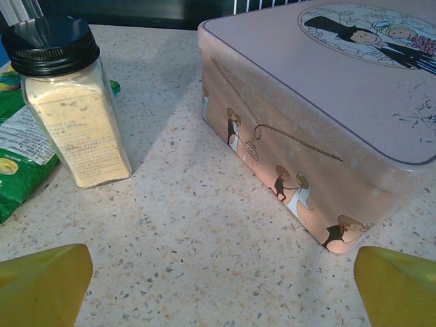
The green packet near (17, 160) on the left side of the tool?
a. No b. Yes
b
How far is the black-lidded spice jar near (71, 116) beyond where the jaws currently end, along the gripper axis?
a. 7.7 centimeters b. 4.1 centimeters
a
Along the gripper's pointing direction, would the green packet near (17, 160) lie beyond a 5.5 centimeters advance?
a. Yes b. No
a
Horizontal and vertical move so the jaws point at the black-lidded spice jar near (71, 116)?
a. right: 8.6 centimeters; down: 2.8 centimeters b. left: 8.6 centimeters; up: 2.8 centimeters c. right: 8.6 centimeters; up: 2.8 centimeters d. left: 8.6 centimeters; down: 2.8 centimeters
b
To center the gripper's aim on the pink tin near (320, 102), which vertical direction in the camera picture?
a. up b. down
a
